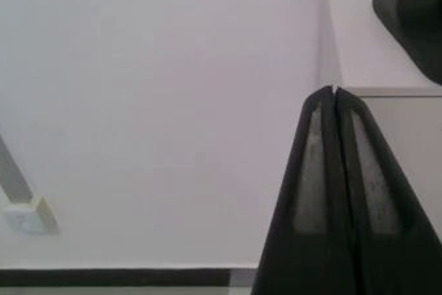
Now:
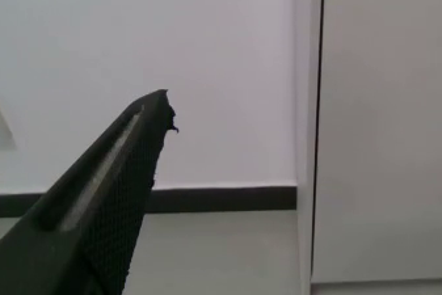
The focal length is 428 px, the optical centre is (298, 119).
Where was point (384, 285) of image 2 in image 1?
out of view
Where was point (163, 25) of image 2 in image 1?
[197, 146]
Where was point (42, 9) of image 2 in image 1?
[90, 134]
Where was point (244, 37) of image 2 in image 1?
[269, 155]
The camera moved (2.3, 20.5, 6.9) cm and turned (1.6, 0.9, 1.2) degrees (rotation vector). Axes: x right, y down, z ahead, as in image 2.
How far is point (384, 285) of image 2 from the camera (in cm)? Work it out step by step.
Same point in image 1: out of view, so can't triangulate
Depth ≈ 73.4 cm
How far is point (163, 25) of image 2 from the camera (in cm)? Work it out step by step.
Same point in image 1: (197, 146)
Lens distortion: small
Without the rotation = (197, 146) rotated by (-1.6, -0.9, -1.2) degrees = (190, 160)
Shift in y = 160 − 25 = 135 px
Pixels from centre = 160 − 119 = 41 px
Depth = (focal length × move down − pixels from centre × move ahead) / shift = (428 × 20.5 − 41 × 6.9) / 135 = (8774 − 282.9) / 135 = 8491.1 / 135 = 62.9 cm
